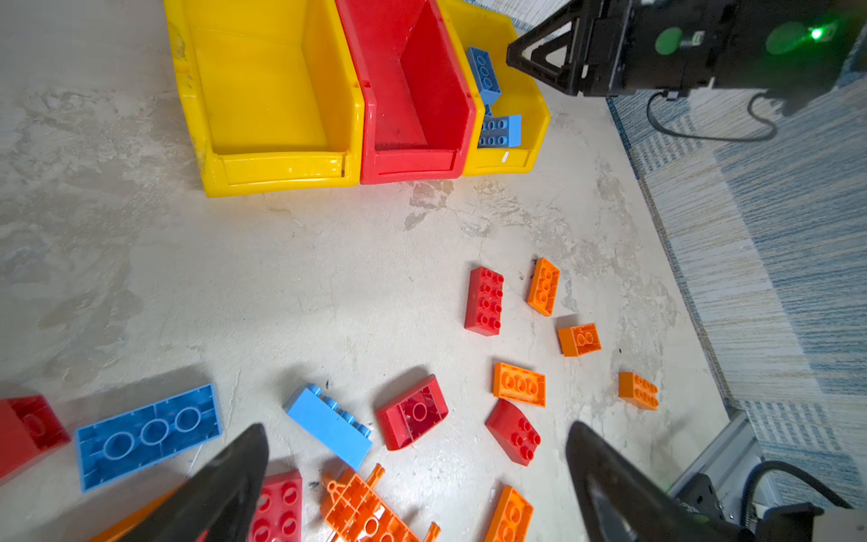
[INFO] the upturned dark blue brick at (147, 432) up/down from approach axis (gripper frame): Down by 7.7 cm
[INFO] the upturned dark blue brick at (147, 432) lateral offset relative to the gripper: Left by 16.0 cm
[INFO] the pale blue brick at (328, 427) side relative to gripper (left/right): Left
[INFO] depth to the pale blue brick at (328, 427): 21.1 cm
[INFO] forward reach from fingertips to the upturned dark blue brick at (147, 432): 5.5 cm
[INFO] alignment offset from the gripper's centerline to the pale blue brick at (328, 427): Left by 6.3 cm, down by 10.3 cm
